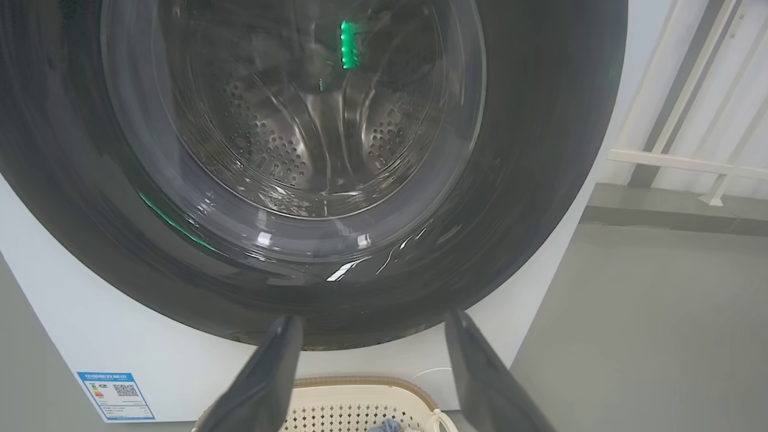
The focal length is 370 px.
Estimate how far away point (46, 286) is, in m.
0.36
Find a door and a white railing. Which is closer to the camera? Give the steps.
Door: pixel (540, 184), depth ≈ 31.5 cm
White railing: pixel (723, 170), depth ≈ 115.8 cm
Comparison: 31.5 < 115.8
Closer to the camera: door
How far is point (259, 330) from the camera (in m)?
0.37
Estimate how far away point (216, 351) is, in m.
0.44
